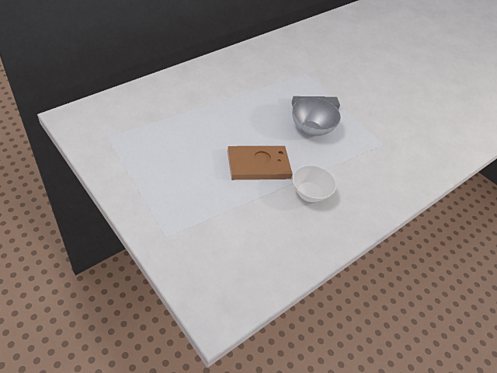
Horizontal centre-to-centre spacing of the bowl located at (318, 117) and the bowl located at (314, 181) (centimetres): 18.8 centimetres
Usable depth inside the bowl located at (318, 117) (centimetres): 4.4 centimetres
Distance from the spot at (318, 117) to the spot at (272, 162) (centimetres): 19.4 centimetres
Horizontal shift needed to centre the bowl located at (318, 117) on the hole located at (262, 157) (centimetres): 16.5 centimetres
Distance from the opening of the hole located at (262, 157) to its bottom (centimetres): 0.5 centimetres
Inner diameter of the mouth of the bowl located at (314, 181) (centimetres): 8.0 centimetres
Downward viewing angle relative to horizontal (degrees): 49°
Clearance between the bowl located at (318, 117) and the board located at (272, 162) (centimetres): 5.5 centimetres
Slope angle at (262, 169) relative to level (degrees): 0°
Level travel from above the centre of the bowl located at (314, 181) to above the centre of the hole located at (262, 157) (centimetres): 11.8 centimetres
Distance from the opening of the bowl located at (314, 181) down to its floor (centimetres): 3.1 centimetres
